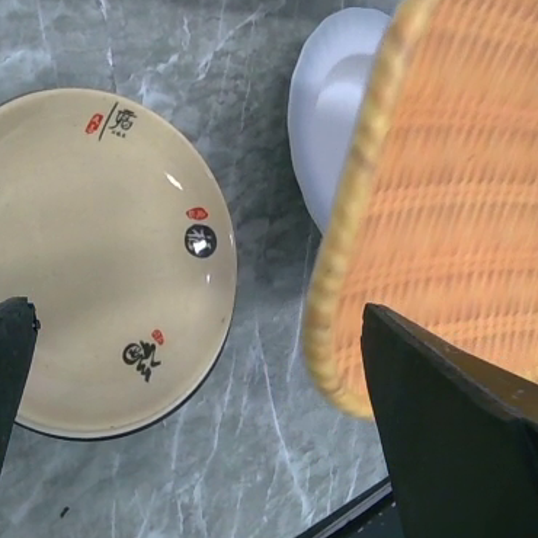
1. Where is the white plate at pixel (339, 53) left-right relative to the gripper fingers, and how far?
0.08 m to the right to line up with the white plate at pixel (339, 53).
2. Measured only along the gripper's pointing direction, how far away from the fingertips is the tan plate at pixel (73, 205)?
0.10 m.
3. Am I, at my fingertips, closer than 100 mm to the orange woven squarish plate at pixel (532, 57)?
No
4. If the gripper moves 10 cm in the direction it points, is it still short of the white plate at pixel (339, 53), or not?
Yes
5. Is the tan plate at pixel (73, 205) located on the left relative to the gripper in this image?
Yes
